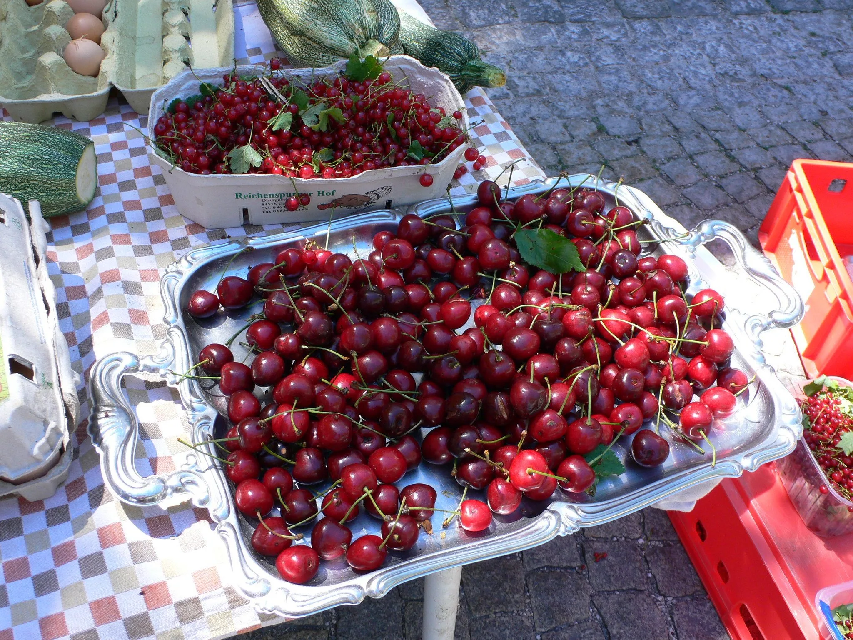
How much is the distance from the silver serving tray located at column 452, row 543 to the cardboard berry punnet located at column 322, row 191?
=> 29.7 cm.
length the cardboard berry punnet please
=> 24.1 cm.
How far does the camera sit from the cardboard berry punnet?
=> 68.5 cm.
I'd like to know the distance between the ornate tray handle located at column 125, row 433 and the green zucchini located at column 448, row 55.
=> 48.3 cm.
Compute the depth of the ornate tray handle located at column 125, row 433 in camera coordinates.
=> 55.0 cm.
